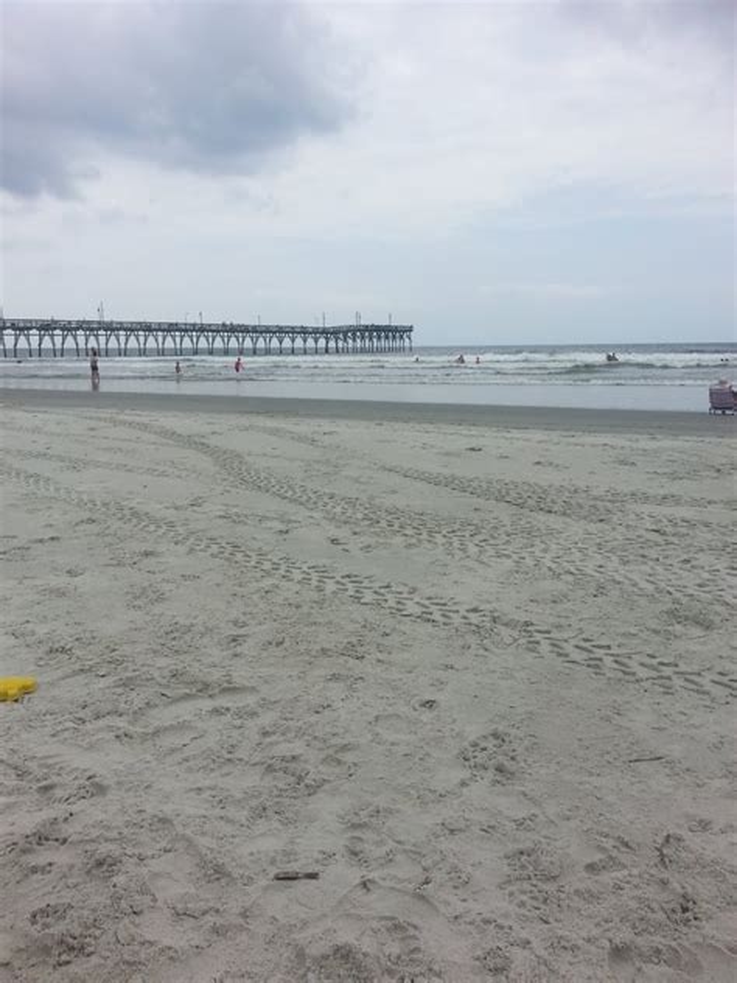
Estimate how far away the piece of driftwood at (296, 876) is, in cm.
220.9
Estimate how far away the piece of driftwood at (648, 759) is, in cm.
280.9
